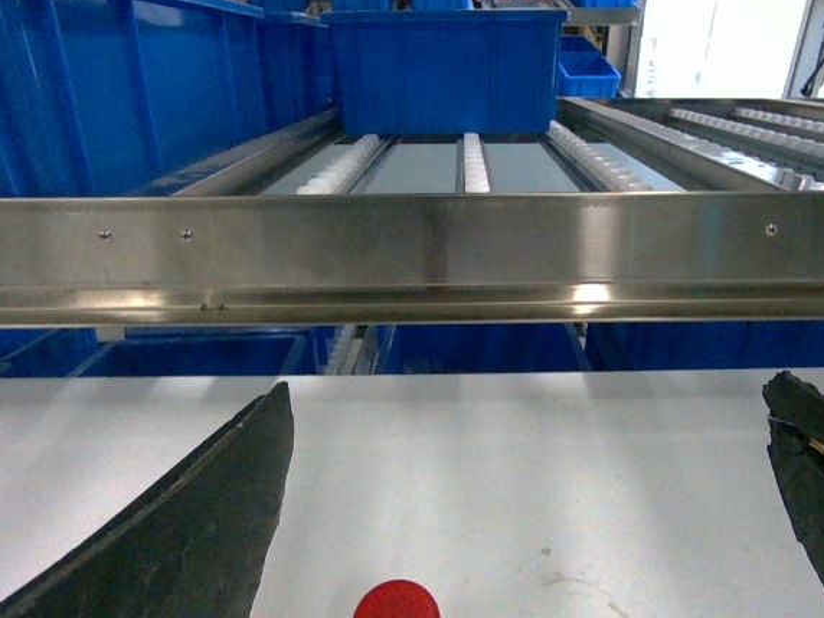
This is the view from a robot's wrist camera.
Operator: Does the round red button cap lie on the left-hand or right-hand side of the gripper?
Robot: Left
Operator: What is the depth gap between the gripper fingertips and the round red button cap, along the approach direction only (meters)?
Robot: 0.082 meters
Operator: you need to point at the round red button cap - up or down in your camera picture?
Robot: Down
